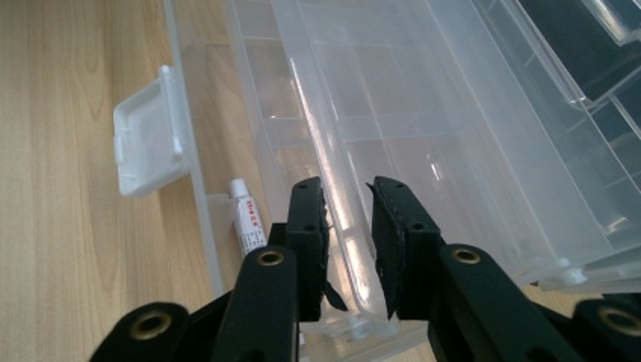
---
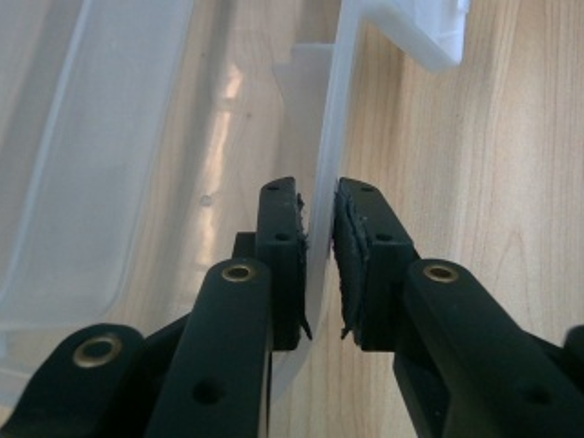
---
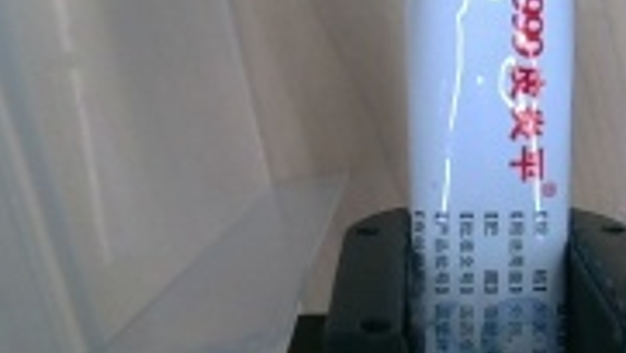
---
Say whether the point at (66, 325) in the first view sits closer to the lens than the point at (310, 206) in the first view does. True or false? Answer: false
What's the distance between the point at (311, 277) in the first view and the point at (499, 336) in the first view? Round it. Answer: 0.04 m
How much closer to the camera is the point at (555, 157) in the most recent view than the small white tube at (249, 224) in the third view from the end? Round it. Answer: 0.17 m
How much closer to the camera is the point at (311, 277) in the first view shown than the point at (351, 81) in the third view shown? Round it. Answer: 0.08 m
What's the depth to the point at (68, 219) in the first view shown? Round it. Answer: 0.23 m
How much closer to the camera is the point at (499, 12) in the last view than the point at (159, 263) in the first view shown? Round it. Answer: 0.15 m
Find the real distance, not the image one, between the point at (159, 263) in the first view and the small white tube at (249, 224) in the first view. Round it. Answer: 0.07 m
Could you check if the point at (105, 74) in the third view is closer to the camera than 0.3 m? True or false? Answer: true
